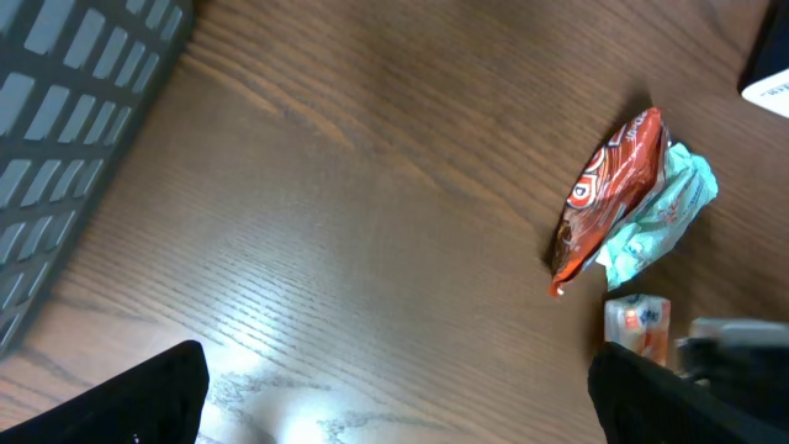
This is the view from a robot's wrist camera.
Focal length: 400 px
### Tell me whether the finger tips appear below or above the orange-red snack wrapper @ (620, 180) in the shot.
below

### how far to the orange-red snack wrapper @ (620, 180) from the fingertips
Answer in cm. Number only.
28.6

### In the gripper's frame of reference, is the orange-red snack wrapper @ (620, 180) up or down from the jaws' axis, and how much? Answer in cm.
3.5 down

